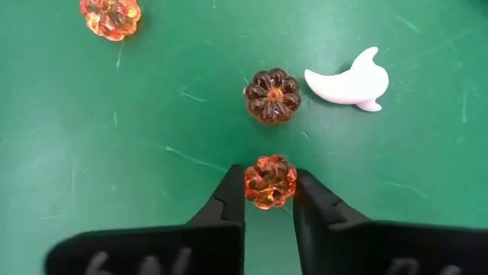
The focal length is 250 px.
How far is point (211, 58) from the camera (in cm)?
11.6
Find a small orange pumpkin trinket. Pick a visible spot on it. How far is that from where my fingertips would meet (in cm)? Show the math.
Where the fingertips would meet: pixel (269, 180), depth ≈ 10.9 cm
Small orange pumpkin trinket: pixel (271, 174), depth ≈ 9.7 cm
Ahead = object depth − fingertip depth = 9.7 − 10.9 = -1.2 cm
Right of the fingertips ≈ 0.0 cm
Down from the fingertips ≈ -0.4 cm
Distance = √(ahead² + right² + down²) = √((-1.2)² + 0.0² + (-0.4)²) = 1.3 cm
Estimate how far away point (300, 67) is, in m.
0.114
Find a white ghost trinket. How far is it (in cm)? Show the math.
Location: (354, 87)
Edges: (321, 97), (387, 74)
Span in the image = √((387 − 321)² + (97 − 74)²) = 70 px
Actual span ≈ 2.9 cm
Distance = focal length × actual span ÷ span in the image = 250 × 2.9 ÷ 70 = 10.4 cm
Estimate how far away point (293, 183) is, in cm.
9.5
